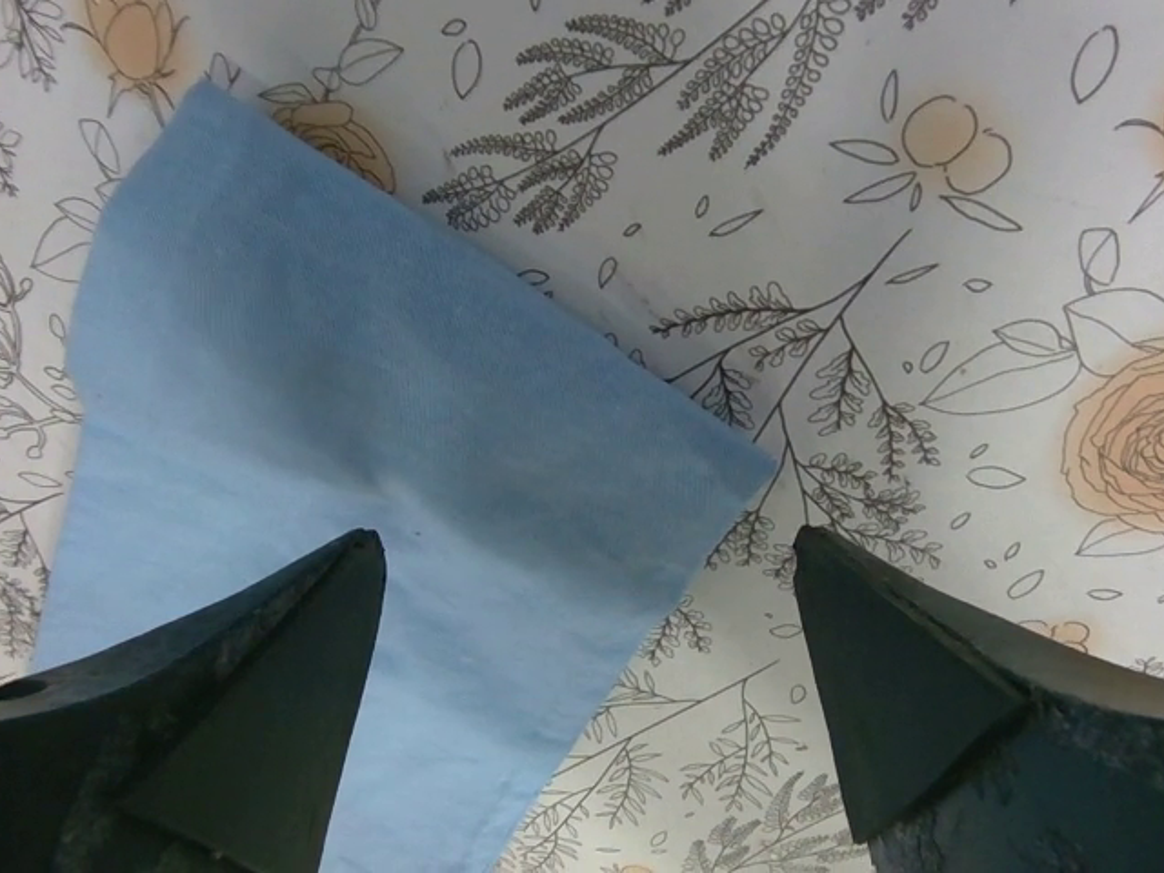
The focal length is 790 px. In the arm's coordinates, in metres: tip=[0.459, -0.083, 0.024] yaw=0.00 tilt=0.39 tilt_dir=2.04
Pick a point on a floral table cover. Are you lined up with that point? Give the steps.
Floral table cover: at (955, 226)
Going straight down, the gripper lands at: (600, 501)
Offset right in the image ≈ 0.058 m
Offset up in the image ≈ 0.058 m
Image right, in the arm's axes = (cos(yaw), sin(yaw)) = (cos(0.00), sin(0.00)) = (1.000, 0.000)
Image up, in the arm's axes = (-sin(yaw), cos(yaw)) = (0.000, 1.000)
Move = offset right · image right + offset up · image up = 0.058 · (1.000, 0.000) + 0.058 · (0.000, 1.000) = (0.058, 0.058) m
Goal = tip + move = (0.459, -0.083) + (0.058, 0.058) = (0.517, -0.025) m
Distance to move = √(0.058² + 0.058²) = 0.082 m
Lined up (within 0.02 m)? 0.082 ≥ 0.02, so no
